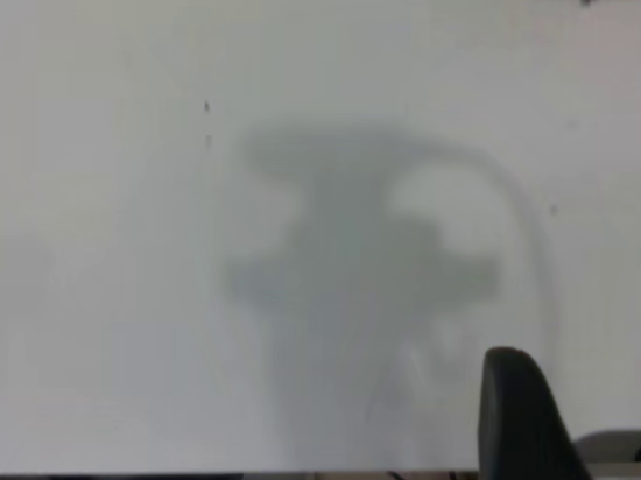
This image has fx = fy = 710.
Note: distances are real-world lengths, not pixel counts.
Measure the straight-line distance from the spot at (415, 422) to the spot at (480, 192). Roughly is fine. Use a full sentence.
The spot at (480, 192) lies at a distance from the spot at (415, 422) of about 104 mm.

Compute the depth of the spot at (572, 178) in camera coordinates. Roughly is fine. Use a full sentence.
The estimated depth of the spot at (572, 178) from the camera is 302 mm.

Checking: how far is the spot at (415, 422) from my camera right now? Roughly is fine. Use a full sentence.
From where the picture was taken, the spot at (415, 422) is about 310 mm away.

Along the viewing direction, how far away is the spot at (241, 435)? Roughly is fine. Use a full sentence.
The spot at (241, 435) appears at a camera distance of 321 mm.

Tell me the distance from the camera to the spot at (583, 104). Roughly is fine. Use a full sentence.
Measured from the camera, the spot at (583, 104) is 301 mm away.

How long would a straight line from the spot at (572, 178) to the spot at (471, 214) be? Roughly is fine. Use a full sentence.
The spot at (471, 214) lies at a distance from the spot at (572, 178) of about 45 mm.

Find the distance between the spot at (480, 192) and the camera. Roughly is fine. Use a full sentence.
The range from the camera to the spot at (480, 192) is 307 mm.

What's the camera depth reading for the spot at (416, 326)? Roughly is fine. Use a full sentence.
The range from the camera to the spot at (416, 326) is 310 mm.

